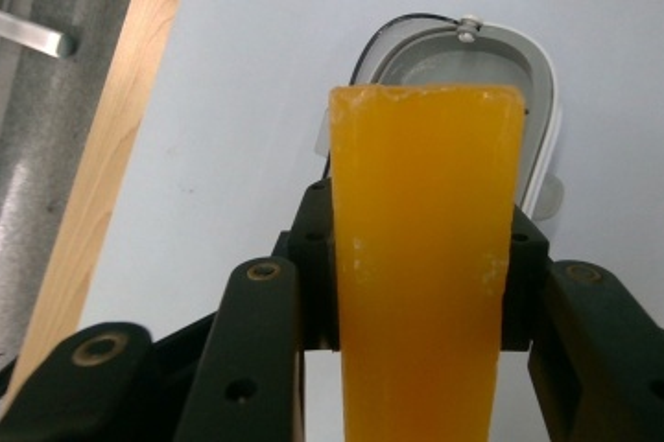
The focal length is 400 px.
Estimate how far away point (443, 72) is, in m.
0.19
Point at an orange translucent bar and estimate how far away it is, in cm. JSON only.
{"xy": [426, 139], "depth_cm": 6.9}
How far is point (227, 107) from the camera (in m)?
0.25
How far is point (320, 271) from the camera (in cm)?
8.5
